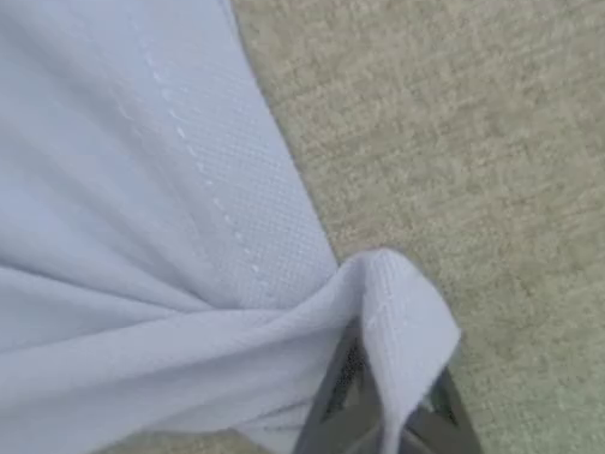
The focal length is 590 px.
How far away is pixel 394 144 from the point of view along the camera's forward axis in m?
0.120

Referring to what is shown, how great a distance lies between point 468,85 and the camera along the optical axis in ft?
0.379

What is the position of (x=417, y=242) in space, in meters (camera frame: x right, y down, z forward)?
(0.023, 0.003, 0.118)

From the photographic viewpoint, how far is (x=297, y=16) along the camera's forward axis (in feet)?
0.412

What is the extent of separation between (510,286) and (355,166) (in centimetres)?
4.0

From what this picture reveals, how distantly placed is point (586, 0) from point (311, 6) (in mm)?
53

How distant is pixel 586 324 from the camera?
0.110m

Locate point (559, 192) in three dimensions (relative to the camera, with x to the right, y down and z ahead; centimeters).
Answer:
(5.0, -0.7, 11.1)

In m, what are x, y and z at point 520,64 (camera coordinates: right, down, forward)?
(0.042, -0.031, 0.112)

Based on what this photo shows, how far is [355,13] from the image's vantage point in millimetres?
122

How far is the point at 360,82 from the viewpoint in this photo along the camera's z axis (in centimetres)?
12.2

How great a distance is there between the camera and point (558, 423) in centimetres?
11.1

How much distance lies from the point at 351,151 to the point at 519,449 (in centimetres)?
7.0

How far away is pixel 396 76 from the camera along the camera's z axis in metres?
0.120

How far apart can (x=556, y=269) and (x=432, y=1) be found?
5.8 centimetres

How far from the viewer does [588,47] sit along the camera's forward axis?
0.109 meters
